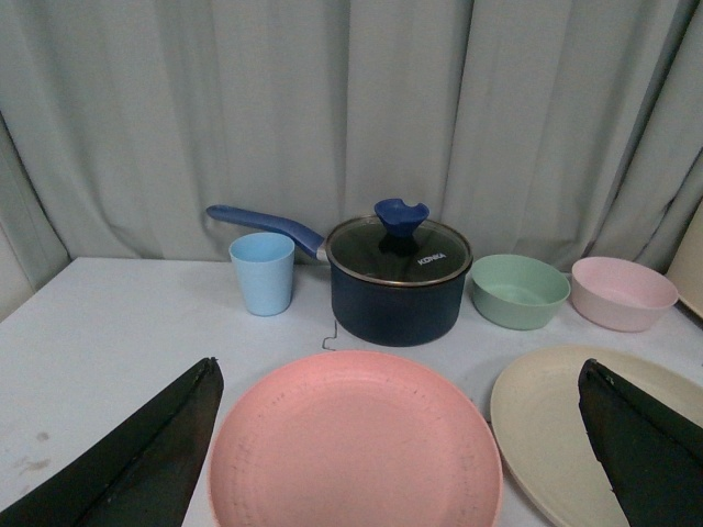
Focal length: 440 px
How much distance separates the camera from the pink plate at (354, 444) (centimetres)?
38.1

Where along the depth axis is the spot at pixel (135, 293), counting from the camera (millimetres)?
582

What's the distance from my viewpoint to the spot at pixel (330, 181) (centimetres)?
55.5

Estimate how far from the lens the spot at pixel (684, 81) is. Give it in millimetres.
474

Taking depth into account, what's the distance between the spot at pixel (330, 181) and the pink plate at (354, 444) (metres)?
0.317

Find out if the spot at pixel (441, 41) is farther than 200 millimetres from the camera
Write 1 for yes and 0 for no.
1

